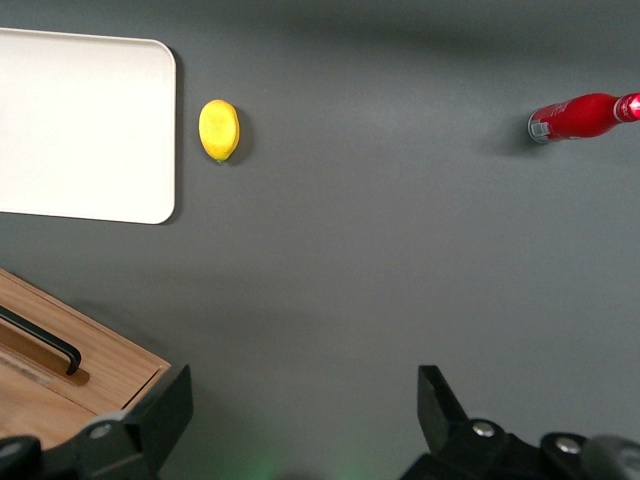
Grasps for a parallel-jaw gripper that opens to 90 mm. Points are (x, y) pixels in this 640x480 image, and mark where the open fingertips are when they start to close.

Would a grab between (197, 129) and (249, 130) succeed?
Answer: Yes

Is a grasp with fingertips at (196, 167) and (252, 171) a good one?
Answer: No

